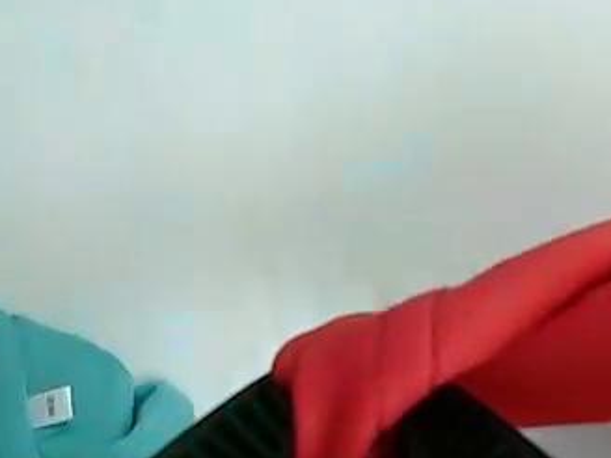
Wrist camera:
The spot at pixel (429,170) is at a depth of 37.2 cm.
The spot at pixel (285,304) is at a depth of 36.8 cm.
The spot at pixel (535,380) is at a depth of 13.3 cm.
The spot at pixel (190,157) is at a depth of 40.2 cm.
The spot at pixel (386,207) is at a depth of 37.1 cm.
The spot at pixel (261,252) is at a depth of 37.8 cm.
